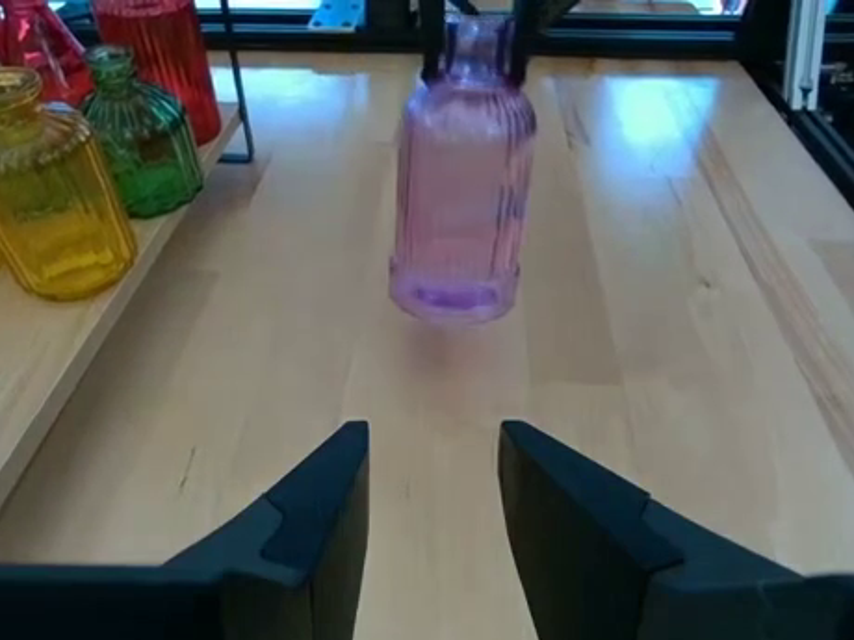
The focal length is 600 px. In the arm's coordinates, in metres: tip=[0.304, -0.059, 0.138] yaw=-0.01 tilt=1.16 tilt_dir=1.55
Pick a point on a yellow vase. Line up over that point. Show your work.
Yellow vase: pixel (26, 164)
Where the gripper would land: below the picture
Gap right in the picture: about -0.157 m
Gap up in the picture: about 0.165 m
Picture right, in the arm's axes = (cos(yaw), sin(yaw)) = (cos(-0.01), sin(-0.01)) = (1.000, -0.010)
Picture up, in the arm's axes = (-sin(yaw), cos(yaw)) = (0.010, 1.000)
Move = gap right * picture right + gap up * picture up = -0.157 * (1.000, -0.010) + 0.165 * (0.010, 1.000) = (-0.155, 0.167) m
New position = tip + move = (0.304, -0.059) + (-0.155, 0.167) = (0.149, 0.108) m
Distance to move = sqrt((-0.155)^2 + 0.167^2) = 0.228 m
Lined up already (within 0.02 m)? 0.228 >= 0.02, so no
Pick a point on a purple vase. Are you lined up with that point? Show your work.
Purple vase: pixel (468, 132)
Where the gripper would land: below the picture
Gap right in the picture: about 0.026 m
Gap up in the picture: about 0.163 m
Picture right, in the arm's axes = (cos(yaw), sin(yaw)) = (cos(-0.01), sin(-0.01)) = (1.000, -0.010)
Picture up, in the arm's axes = (-sin(yaw), cos(yaw)) = (0.010, 1.000)
Move = gap right * picture right + gap up * picture up = 0.026 * (1.000, -0.010) + 0.163 * (0.010, 1.000) = (0.028, 0.163) m
New position = tip + move = (0.304, -0.059) + (0.028, 0.163) = (0.332, 0.104) m
Distance to move = sqrt(0.028^2 + 0.163^2) = 0.165 m
Lined up (within 0.02 m)? 0.165 >= 0.02, so no
